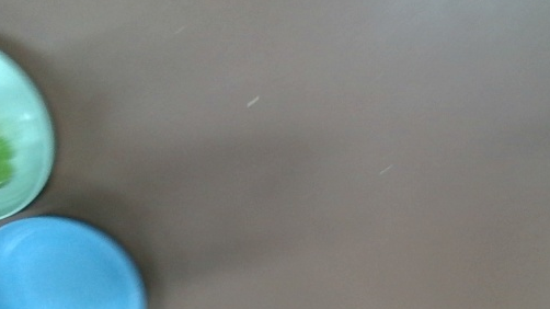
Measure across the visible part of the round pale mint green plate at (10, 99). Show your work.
True size: about 15.8 cm
Opposite edges: (15, 64), (15, 212)
Size in pixels = 212 - 64 = 148 px
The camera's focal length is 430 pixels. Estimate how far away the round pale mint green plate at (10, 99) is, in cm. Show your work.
Distance from the camera = focal length * true size / size in pixels = 430 * 15.8 / 148 = 45.9 cm
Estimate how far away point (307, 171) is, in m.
0.47
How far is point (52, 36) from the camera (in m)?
0.43
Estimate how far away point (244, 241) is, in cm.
48.9
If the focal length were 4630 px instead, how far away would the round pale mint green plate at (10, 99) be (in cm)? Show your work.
Distance from the camera = focal length * true size / size in pixels = 4630 * 15.8 / 148 = 494.3 cm
